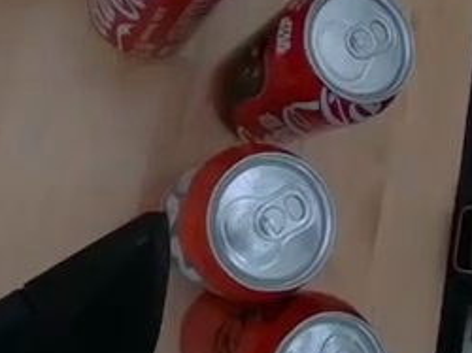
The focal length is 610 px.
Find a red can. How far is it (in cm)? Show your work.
Pixel: (267, 218)
Edge pixels: (185, 274), (319, 176)
Apparent size = √((319 − 185)² + (274 − 176)²) = 166 px
Actual size ≈ 6.7 cm
Distance = focal length × actual size ÷ apparent size = 610 × 6.7 ÷ 166 = 24.6 cm
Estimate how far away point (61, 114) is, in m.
0.33
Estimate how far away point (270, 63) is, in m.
0.28
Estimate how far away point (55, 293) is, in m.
0.07
